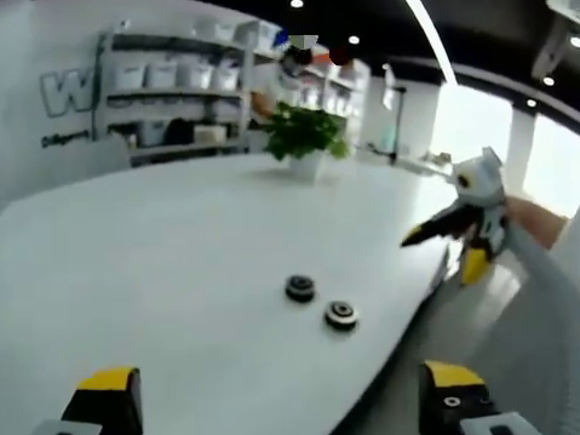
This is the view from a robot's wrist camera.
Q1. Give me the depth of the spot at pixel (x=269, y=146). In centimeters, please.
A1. 98.4 cm.

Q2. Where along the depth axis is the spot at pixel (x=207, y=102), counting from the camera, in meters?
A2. 2.709 m.

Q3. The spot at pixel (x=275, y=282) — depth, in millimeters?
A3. 368 mm.

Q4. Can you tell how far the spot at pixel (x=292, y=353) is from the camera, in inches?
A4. 9.9 in.

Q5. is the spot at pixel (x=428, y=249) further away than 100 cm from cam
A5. No.

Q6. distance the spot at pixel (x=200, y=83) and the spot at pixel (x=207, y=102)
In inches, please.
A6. 26.8 in.

